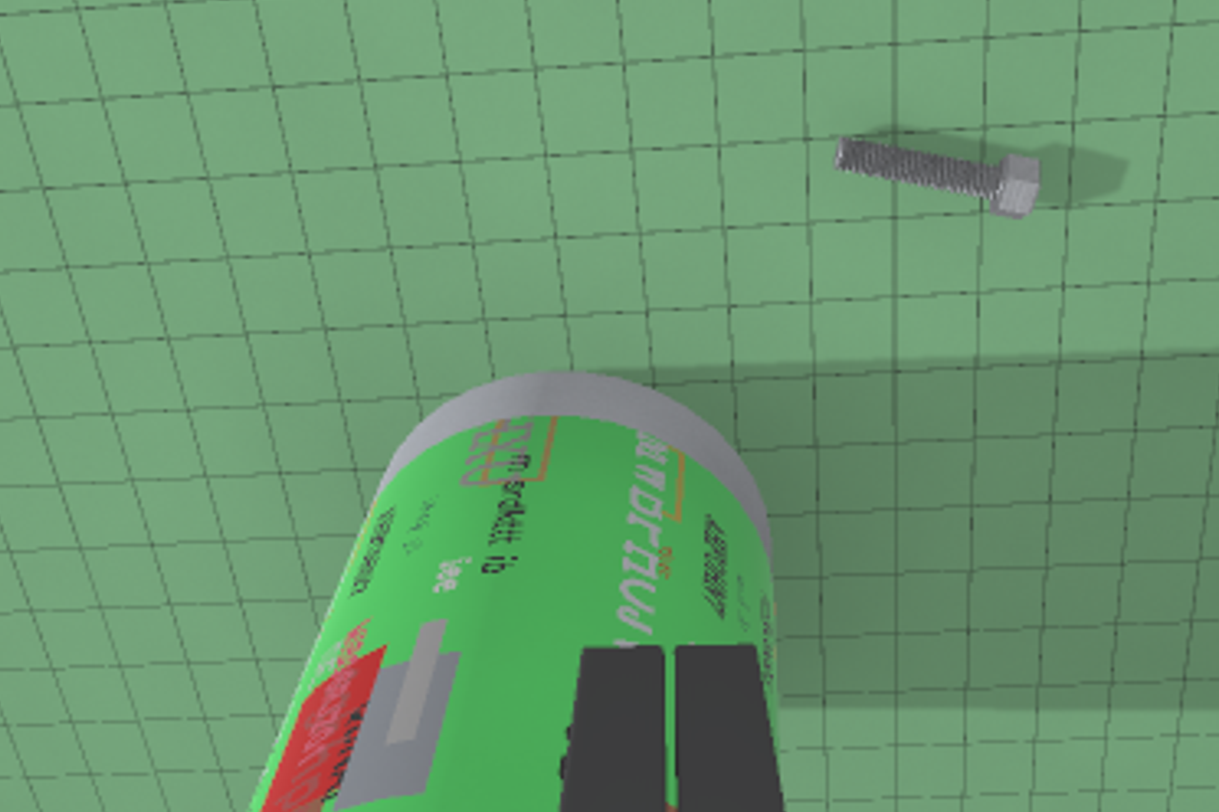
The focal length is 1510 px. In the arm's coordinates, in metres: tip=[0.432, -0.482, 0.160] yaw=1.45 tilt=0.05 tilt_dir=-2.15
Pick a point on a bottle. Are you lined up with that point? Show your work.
Bottle: pixel (457, 751)
Going straight down, the gripper lands at: (699, 247)
Offset right in the picture ≈ -0.024 m
Offset up in the picture ≈ -0.020 m
Picture right, in the arm's axes = (cos(yaw), sin(yaw)) = (cos(1.45), sin(1.45)) = (0.121, 0.993)
Picture up, in the arm's axes = (-sin(yaw), cos(yaw)) = (-0.993, 0.121)
Move = offset right × picture right + offset up × picture up = -0.024 × (0.121, 0.993) + (-0.020) × (-0.993, 0.121) = (0.017, -0.026) m
Goal = tip + move = (0.432, -0.482) + (0.017, -0.026) = (0.449, -0.508) m
Distance to move = √(0.017² + (-0.026)²) = 0.031 m
Lined up (within 0.02 m)? 0.031 ≥ 0.02, so no
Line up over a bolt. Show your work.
Bolt: pixel (948, 175)
Going straight down, the gripper lands at: (699, 247)
Offset right in the picture ≈ 0.035 m
Offset up in the picture ≈ 0.013 m
Picture right, in the arm's axes = (cos(yaw), sin(yaw)) = (cos(1.45), sin(1.45)) = (0.121, 0.993)
Picture up, in the arm's axes = (-sin(yaw), cos(yaw)) = (-0.993, 0.121)
Move = offset right × picture right + offset up × picture up = 0.035 × (0.121, 0.993) + 0.013 × (-0.993, 0.121) = (-0.009, 0.036) m
Goal = tip + move = (0.432, -0.482) + (-0.009, 0.036) = (0.423, -0.446) m
Distance to move = √((-0.009)² + 0.036²) = 0.037 m
Lined up before moving (within 0.02 m)? 0.037 ≥ 0.02, so no
